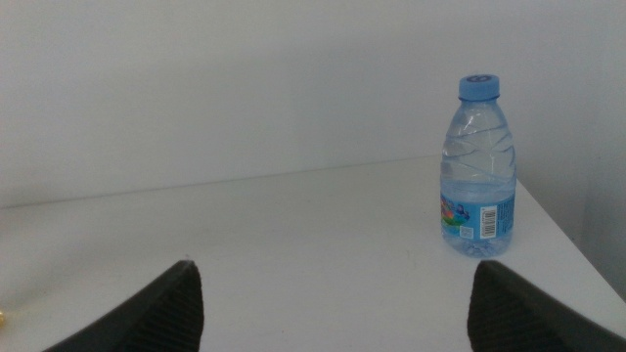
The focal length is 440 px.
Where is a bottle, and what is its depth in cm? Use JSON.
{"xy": [479, 176], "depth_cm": 38.0}
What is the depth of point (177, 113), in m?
0.631
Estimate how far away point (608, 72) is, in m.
0.570
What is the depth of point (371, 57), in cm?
58.9
